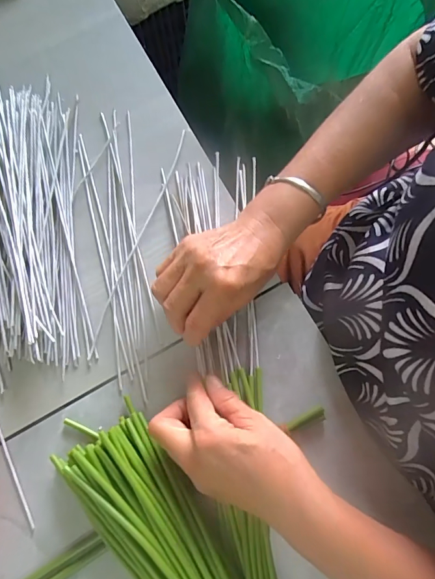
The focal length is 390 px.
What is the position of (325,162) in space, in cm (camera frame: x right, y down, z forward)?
(9.6, -11.4, 34.8)

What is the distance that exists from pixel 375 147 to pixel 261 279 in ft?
0.512

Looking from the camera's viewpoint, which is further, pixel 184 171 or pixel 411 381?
pixel 184 171

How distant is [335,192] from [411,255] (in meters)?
0.113

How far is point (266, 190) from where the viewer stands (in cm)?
36.2

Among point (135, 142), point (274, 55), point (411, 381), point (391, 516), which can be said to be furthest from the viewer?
point (274, 55)

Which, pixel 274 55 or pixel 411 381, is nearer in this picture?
pixel 411 381

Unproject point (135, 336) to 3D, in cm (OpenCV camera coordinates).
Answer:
(-7.9, 4.5, 37.8)

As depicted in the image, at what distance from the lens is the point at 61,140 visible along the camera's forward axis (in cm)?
40.0

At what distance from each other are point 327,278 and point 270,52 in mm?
326

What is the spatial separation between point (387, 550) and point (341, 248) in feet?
0.852

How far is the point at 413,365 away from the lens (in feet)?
0.879

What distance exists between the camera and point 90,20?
422 mm

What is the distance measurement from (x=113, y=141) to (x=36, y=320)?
196 millimetres

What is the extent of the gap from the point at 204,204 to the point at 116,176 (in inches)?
3.81

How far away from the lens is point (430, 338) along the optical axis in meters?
0.251

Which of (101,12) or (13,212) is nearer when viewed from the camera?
(13,212)

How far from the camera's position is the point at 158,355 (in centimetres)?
37.7

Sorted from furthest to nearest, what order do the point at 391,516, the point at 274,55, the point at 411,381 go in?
the point at 274,55, the point at 391,516, the point at 411,381

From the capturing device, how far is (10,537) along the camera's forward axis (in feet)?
1.146

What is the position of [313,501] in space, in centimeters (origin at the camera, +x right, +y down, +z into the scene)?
(6.4, 14.2, 26.8)

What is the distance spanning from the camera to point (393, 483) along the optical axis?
1.176 feet

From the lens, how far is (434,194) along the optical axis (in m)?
0.248
